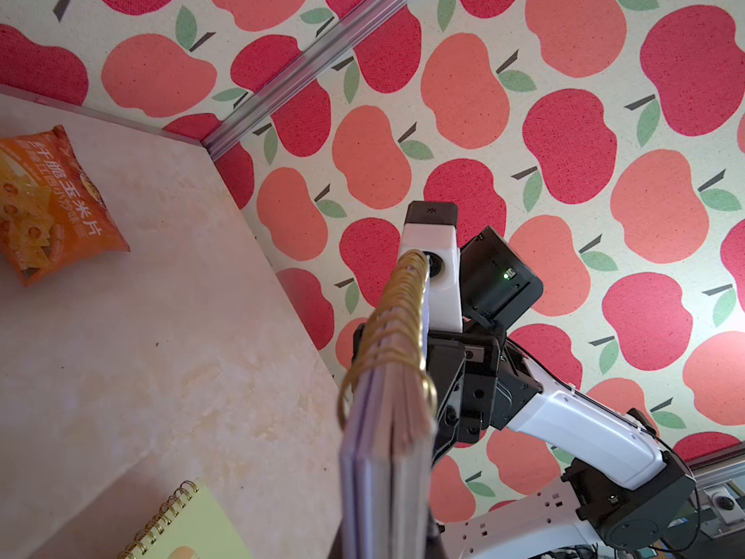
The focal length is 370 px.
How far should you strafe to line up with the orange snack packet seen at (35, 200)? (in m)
Estimate: 0.301 m left.

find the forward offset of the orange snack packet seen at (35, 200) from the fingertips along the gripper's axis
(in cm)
Around 26.8 cm to go.

